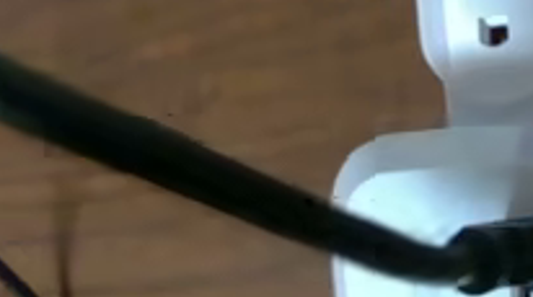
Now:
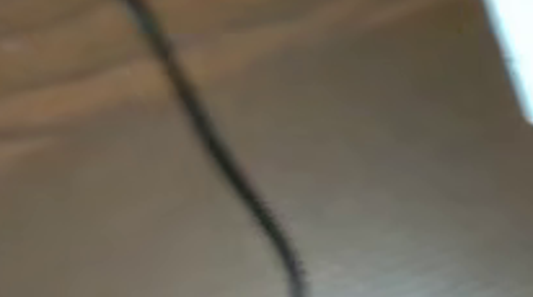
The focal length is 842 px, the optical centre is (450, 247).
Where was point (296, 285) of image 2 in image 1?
out of view
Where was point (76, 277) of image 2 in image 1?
out of view
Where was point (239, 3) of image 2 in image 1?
out of view
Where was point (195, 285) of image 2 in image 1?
out of view
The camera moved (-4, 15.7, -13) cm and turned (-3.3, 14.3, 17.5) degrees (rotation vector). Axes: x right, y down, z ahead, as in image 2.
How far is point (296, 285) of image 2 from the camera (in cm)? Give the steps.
Same point in image 1: out of view, so can't triangulate
Estimated depth ~ 38.4 cm
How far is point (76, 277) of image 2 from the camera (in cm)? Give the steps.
Same point in image 1: out of view, so can't triangulate
Estimated depth ~ 39.0 cm
